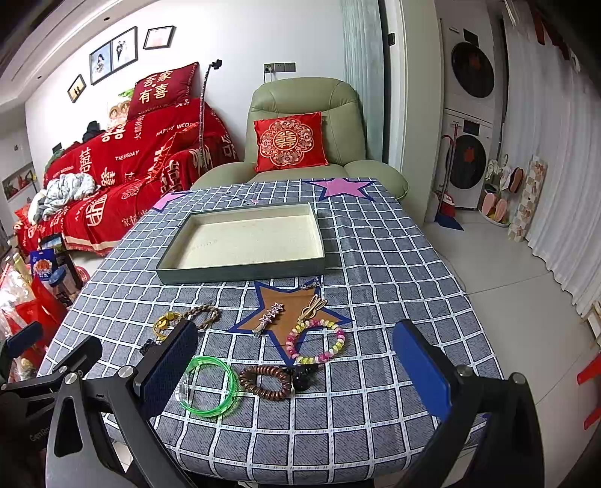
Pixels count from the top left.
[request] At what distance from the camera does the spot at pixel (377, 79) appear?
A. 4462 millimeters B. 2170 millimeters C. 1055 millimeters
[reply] C
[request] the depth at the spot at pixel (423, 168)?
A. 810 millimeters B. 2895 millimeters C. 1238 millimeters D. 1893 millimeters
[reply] C
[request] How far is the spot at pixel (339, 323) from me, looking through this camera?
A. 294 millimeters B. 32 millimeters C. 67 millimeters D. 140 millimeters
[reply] A
